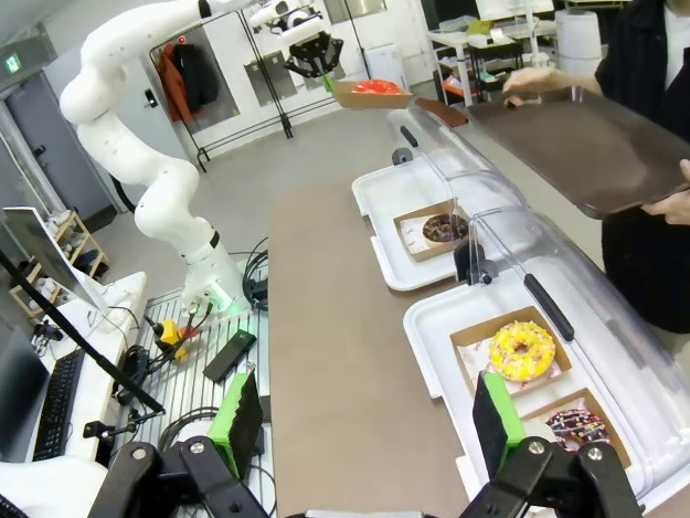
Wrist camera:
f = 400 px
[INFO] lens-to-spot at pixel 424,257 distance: 0.75m
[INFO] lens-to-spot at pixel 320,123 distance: 4.20m
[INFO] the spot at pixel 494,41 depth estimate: 2.85m
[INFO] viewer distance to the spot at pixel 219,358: 0.92m
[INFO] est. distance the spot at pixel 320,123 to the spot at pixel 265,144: 0.65m
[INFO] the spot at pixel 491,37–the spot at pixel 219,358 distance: 3.25m
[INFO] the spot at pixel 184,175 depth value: 0.92m
